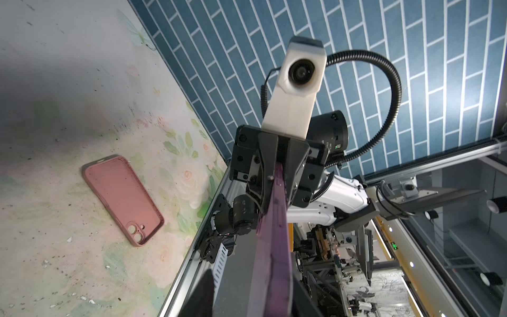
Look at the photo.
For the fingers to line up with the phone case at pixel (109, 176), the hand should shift twenty-three centimetres left.
